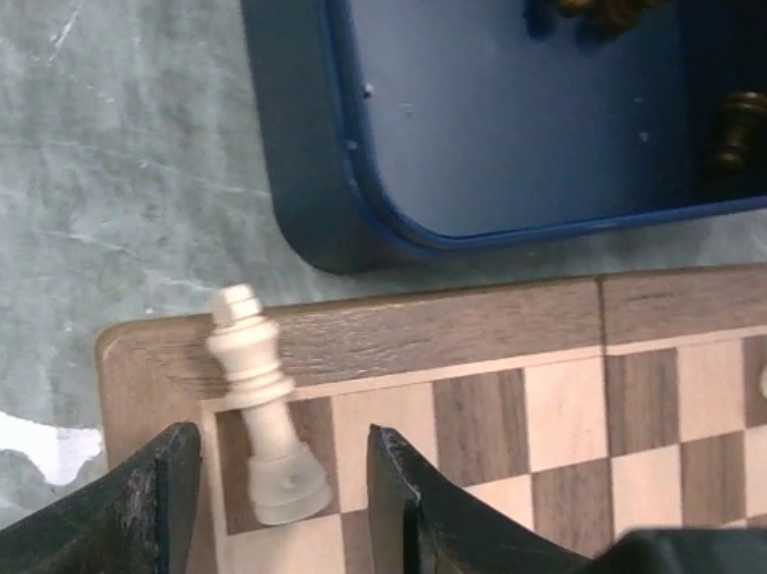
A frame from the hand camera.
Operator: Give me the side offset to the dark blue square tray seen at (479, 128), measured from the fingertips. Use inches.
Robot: 2.3 right
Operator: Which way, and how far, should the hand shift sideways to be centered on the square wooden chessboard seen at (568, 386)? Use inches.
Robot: 3.2 right
